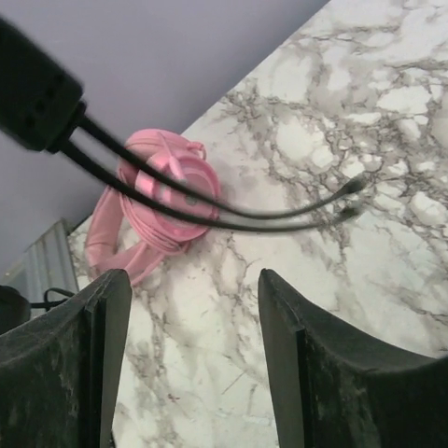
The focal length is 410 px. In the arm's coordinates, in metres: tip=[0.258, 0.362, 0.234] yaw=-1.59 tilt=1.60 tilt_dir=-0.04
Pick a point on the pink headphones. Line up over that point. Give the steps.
Pink headphones: pixel (175, 154)
Spot straight below the gripper: (358, 427)
Gap right in the image: about -0.101 m
Gap up in the image: about 0.269 m
Image right, in the arm's axes = (cos(yaw), sin(yaw)) = (cos(-1.59), sin(-1.59)) = (-0.019, -1.000)
Image up, in the arm's axes = (-sin(yaw), cos(yaw)) = (1.000, -0.019)
Move = gap right * image right + gap up * image up = -0.101 * (-0.019, -1.000) + 0.269 * (1.000, -0.019) = (0.271, 0.096) m
Target = tip + move = (0.258, 0.362) + (0.271, 0.096) = (0.529, 0.458) m
Distance to move = sqrt(0.271^2 + 0.096^2) = 0.288 m
Lined up already (within 0.02 m)? 0.288 >= 0.02, so no
